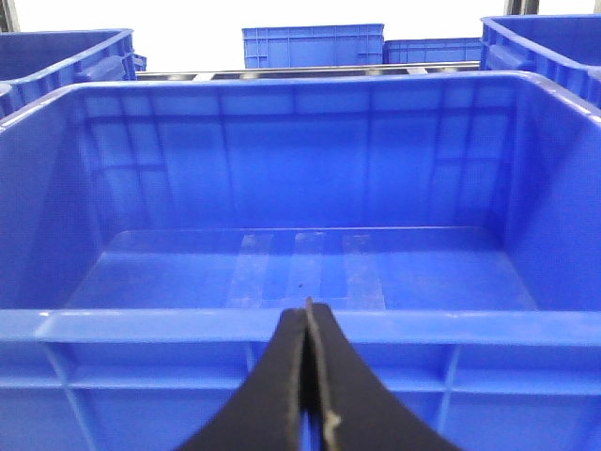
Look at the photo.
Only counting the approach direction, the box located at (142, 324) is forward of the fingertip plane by 3.1 centimetres.
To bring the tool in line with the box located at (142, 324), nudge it left.
